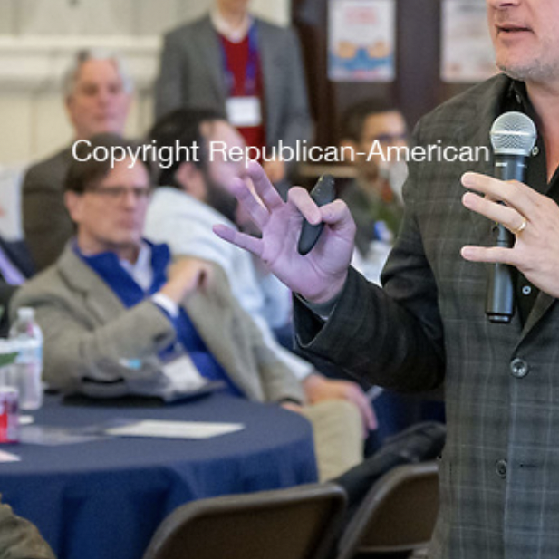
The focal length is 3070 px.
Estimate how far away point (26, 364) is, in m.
7.26
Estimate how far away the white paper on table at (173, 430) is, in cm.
669.6
